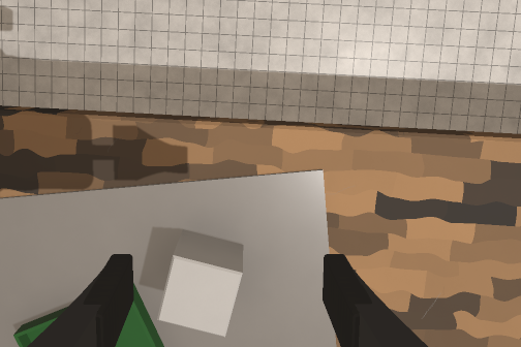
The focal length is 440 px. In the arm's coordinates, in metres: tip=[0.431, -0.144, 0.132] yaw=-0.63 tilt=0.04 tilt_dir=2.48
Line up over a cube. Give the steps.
Cube: pixel (202, 283)
Going straight down, the gripper lands at: (237, 170)
Offset right in the picture: about -0.020 m
Offset up in the picture: about -0.056 m
Picture right, in the arm's axes = (cos(yaw), sin(yaw)) = (cos(-0.63), sin(-0.63)) = (0.808, -0.589)
Picture up, in the arm's axes = (-sin(yaw), cos(yaw)) = (0.589, 0.808)
Move = offset right * picture right + offset up * picture up = -0.020 * (0.808, -0.589) + (-0.056) * (0.589, 0.808) = (-0.049, -0.033) m
Goal = tip + move = (0.431, -0.144) + (-0.049, -0.033) = (0.382, -0.177) m
Distance to move = sqrt((-0.049)^2 + (-0.033)^2) = 0.059 m
Already lined up (within 0.02 m)? 0.059 >= 0.02, so no
